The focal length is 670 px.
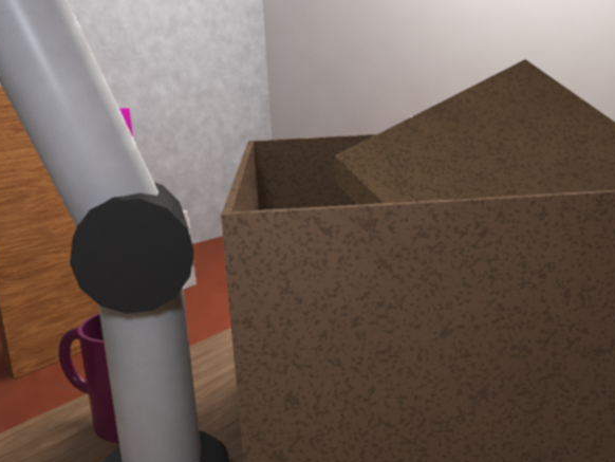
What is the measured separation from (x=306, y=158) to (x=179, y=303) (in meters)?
0.255

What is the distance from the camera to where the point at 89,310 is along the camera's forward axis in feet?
8.469

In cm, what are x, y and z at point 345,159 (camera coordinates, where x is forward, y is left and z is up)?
(47.8, -2.7, 5.1)

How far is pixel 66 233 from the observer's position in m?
2.468

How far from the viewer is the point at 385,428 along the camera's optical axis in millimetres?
375

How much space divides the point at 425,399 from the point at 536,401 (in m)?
0.064

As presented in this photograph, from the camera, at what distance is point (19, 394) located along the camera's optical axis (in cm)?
227.4

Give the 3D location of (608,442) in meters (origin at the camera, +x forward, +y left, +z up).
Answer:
(0.383, -0.176, -0.124)

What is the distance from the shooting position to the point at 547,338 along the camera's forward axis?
1.197ft

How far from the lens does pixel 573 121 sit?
19.99 inches

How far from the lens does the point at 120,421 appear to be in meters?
0.425

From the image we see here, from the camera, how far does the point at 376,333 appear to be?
0.360 metres

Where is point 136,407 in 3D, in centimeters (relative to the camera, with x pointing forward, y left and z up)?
(41.5, 10.6, -11.0)

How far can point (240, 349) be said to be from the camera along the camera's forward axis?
35.9 centimetres
